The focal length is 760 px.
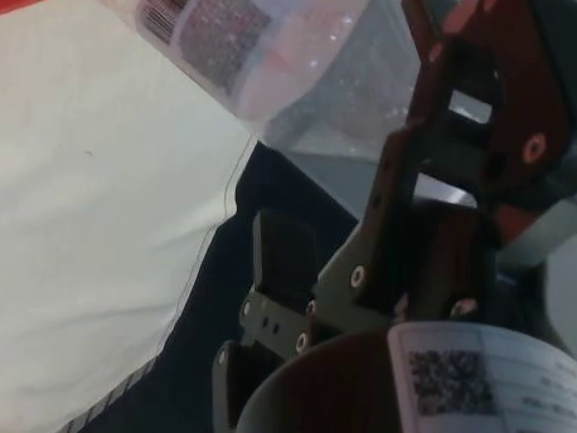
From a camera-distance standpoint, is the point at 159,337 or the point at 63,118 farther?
the point at 159,337

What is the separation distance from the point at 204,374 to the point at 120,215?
644 millimetres

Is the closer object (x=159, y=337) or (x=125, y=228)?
(x=125, y=228)

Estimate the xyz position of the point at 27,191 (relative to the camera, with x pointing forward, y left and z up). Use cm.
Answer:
(51.8, 17.8, 1.7)

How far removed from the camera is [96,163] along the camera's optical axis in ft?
1.871

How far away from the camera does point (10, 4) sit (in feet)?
1.153

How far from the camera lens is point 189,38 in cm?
24.8

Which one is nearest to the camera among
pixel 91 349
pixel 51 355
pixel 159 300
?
pixel 51 355

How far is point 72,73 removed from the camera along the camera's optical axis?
464mm

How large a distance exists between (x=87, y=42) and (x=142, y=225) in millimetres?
309

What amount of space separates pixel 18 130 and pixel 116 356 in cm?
59.5

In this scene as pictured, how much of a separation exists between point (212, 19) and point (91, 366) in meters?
0.776

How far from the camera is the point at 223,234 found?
117.8 cm

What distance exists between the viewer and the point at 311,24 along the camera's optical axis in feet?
0.749

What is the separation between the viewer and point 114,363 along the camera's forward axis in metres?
1.010

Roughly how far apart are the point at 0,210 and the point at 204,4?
1.051ft

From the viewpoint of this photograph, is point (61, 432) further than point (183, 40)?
Yes

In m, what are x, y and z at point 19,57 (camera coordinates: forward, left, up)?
(0.413, 0.146, 0.086)

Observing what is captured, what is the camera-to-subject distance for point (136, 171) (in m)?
0.640

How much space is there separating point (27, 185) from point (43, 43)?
0.412 ft

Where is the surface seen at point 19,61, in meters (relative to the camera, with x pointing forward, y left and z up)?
(0.414, 0.146, 0.085)

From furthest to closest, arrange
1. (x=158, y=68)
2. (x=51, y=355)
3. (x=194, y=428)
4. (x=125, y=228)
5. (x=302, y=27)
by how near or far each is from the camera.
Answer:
1. (x=194, y=428)
2. (x=51, y=355)
3. (x=125, y=228)
4. (x=158, y=68)
5. (x=302, y=27)

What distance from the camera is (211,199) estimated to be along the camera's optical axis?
2.787 feet
